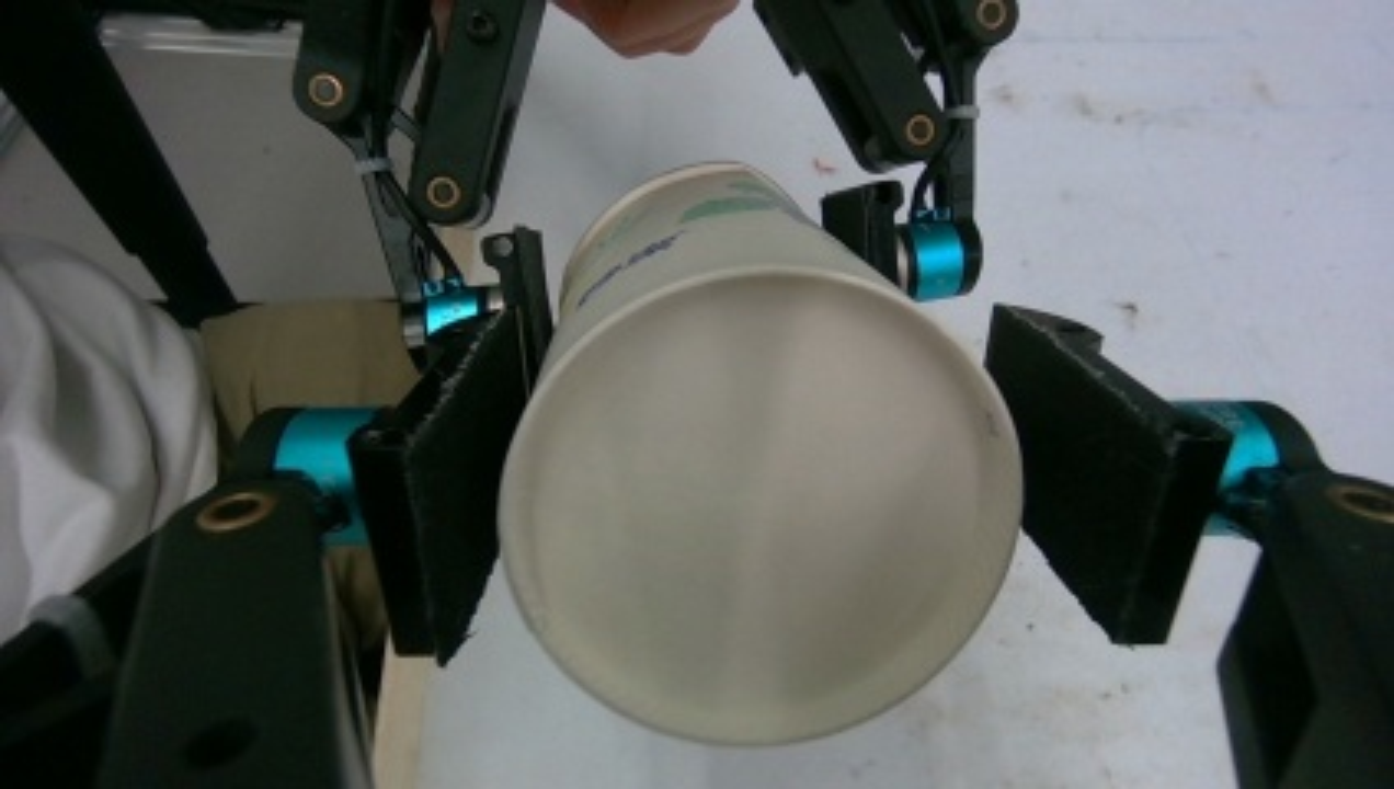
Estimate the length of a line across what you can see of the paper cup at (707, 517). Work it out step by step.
Actual size ≈ 5.5 cm
Endpoints: (574, 674), (898, 294)
Size in the image = √((898 − 574)² + (674 − 294)²) = 499 px
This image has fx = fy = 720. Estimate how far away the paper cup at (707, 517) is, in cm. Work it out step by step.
Depth = focal length × actual size / size in the image = 720 × 5.5 / 499 = 7.9 cm
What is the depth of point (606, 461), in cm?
7.6
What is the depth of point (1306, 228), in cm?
31.0
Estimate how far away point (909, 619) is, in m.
0.083
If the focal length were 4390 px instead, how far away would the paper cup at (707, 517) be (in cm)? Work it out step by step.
Depth = focal length × actual size / size in the image = 4390 × 5.5 / 499 = 48.4 cm
